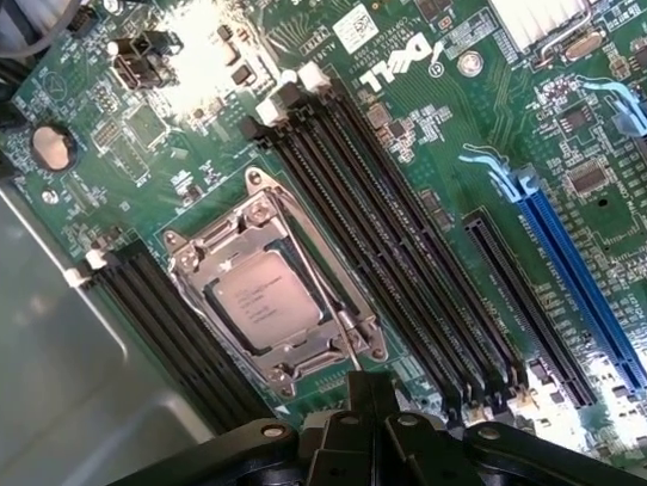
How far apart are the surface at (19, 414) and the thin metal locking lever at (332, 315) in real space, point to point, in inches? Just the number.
5.4
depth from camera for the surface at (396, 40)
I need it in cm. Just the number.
16.3
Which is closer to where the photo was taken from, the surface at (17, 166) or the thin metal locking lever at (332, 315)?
thin metal locking lever at (332, 315)
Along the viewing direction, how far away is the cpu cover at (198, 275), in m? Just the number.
0.216
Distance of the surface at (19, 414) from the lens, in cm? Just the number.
19.5
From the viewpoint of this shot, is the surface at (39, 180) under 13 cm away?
no
